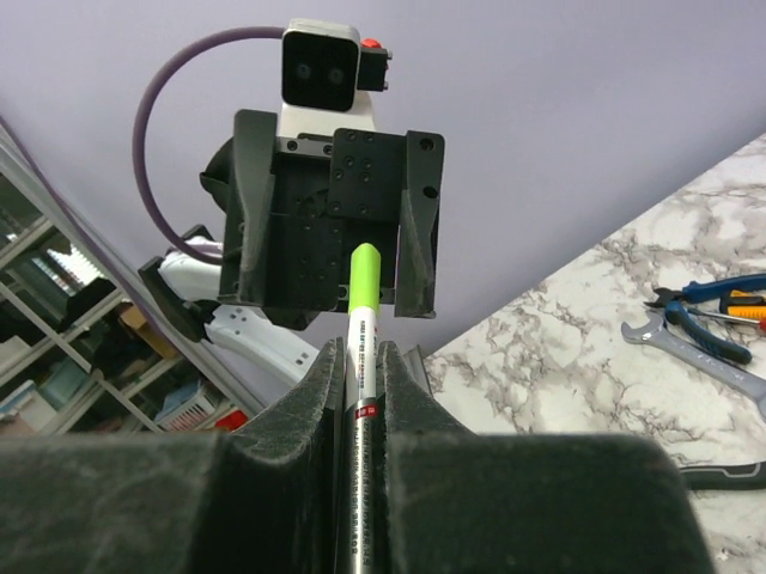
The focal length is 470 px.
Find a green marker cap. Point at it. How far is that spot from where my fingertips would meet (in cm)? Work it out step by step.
Where the fingertips would meet: at (368, 352), depth ≈ 14.9 cm
Green marker cap: at (365, 257), depth ≈ 18.8 cm
Forward = object depth − fingertip depth = 18.8 − 14.9 = 3.9 cm
Right of the fingertips ≈ -0.3 cm
Down from the fingertips ≈ -3.3 cm
Distance = √(forward² + right² + down²) = √(3.9² + (-0.3)² + (-3.3)²) = 5.1 cm
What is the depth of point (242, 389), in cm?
80.5
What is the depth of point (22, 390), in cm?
211.2
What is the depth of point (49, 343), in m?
2.26
